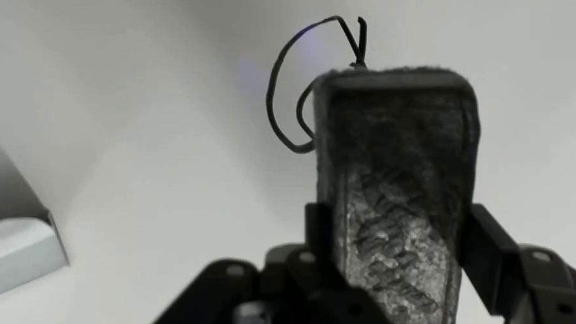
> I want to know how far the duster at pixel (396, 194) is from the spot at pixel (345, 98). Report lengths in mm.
Roughly 34 millimeters
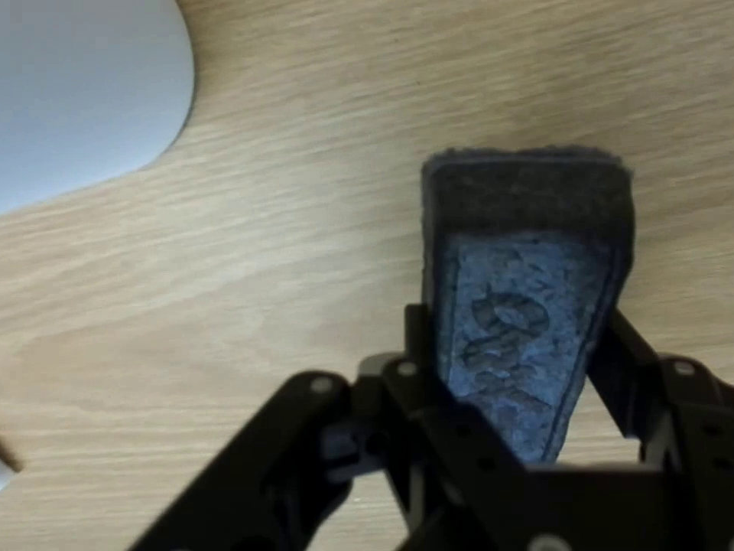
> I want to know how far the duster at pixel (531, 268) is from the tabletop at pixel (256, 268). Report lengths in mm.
Roughly 144 millimeters
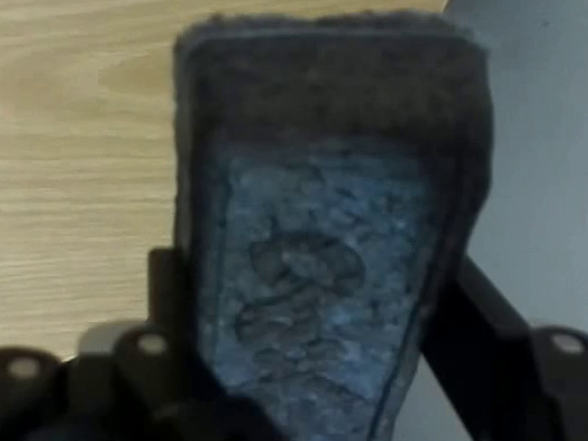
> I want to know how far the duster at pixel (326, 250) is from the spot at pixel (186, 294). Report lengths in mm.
Roughly 25 millimeters
